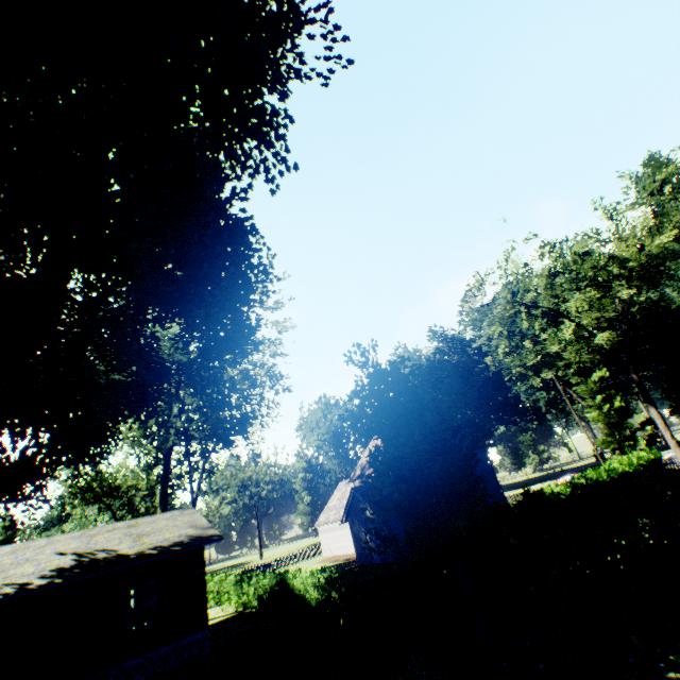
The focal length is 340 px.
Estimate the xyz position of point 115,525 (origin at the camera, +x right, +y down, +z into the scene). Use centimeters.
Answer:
(-1242, 1025, 1880)

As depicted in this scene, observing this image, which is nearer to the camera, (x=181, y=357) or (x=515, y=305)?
(x=181, y=357)

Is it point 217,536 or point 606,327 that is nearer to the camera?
point 217,536

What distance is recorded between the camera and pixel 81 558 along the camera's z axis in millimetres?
14648

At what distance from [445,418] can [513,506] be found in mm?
2915

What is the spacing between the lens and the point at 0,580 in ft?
42.8

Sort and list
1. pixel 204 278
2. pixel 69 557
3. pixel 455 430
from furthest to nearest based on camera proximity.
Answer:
1. pixel 69 557
2. pixel 204 278
3. pixel 455 430

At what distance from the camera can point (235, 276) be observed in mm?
13375

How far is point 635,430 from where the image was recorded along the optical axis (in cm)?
4638

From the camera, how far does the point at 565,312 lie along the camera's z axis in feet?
105

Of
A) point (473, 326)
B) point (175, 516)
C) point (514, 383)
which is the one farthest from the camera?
point (473, 326)

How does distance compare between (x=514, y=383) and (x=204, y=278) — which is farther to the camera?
(x=514, y=383)

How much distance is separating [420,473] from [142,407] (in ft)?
47.0

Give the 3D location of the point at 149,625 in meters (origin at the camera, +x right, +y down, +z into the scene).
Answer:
(-8.00, 11.96, 14.26)

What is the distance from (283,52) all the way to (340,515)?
4177 cm

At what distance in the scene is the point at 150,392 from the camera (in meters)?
20.5

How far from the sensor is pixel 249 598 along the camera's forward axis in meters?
22.7

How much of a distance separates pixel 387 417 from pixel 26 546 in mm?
19232

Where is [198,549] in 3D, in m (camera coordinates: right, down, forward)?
(-6.85, 10.14, 16.42)

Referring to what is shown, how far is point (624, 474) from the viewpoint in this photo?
783 centimetres

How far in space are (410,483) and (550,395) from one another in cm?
6287

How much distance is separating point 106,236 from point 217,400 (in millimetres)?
7842

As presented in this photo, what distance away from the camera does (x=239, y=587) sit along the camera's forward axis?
25.0 m
